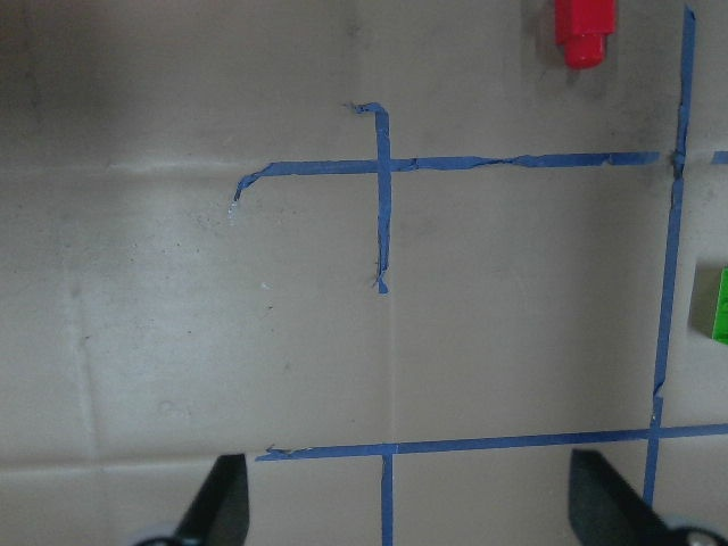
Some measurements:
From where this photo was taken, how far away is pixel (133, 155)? 0.398 meters
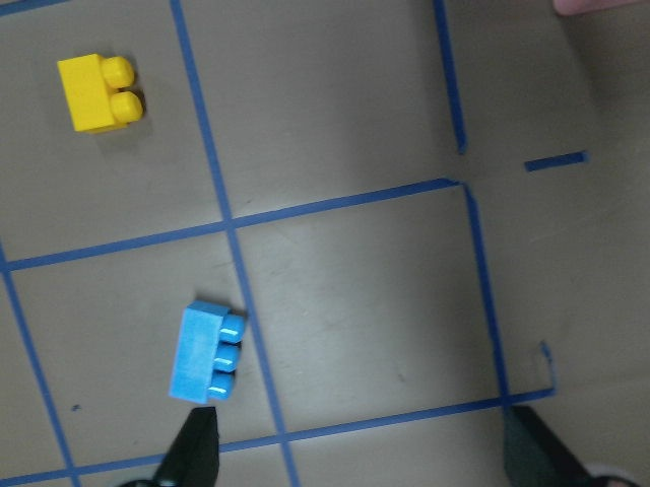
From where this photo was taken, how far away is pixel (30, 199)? 0.474 meters
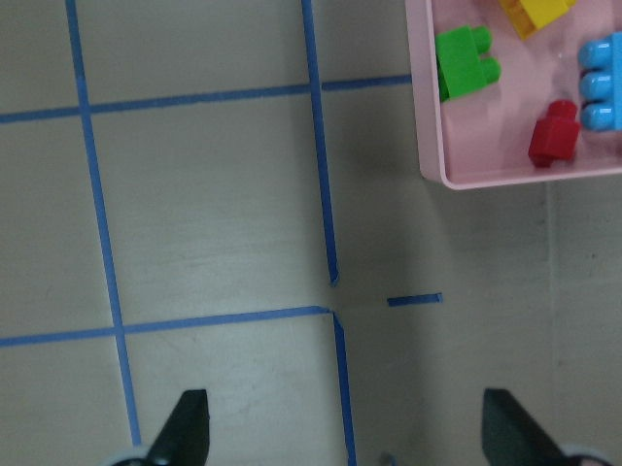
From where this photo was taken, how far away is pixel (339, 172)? 0.479 meters
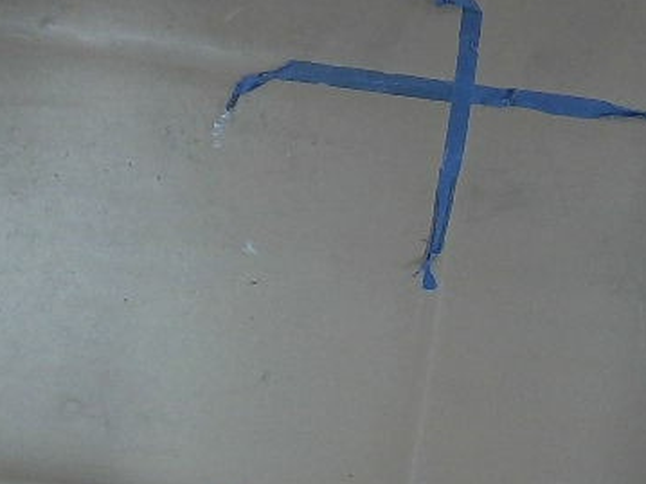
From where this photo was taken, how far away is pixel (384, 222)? 0.435 meters
